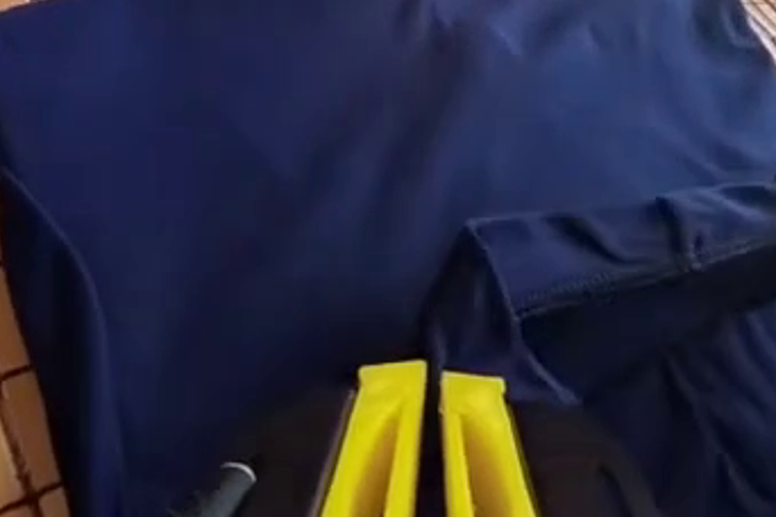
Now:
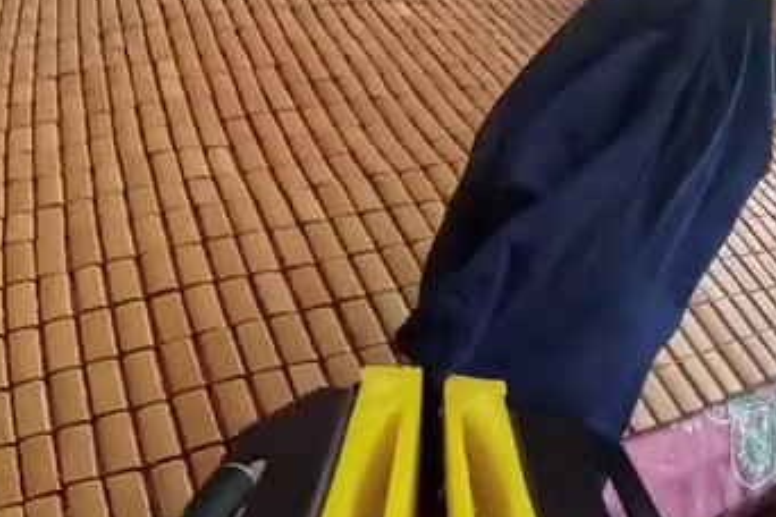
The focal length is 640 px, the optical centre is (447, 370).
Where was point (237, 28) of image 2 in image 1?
out of view
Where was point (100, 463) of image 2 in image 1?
out of view
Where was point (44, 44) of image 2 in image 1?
out of view
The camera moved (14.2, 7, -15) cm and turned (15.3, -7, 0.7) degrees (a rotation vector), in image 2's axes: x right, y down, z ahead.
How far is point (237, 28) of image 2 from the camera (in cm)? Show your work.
Same point in image 1: out of view, so can't triangulate
Depth by eye ≈ 55.4 cm
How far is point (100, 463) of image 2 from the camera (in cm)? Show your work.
Same point in image 1: out of view, so can't triangulate
Depth by eye ≈ 29.6 cm
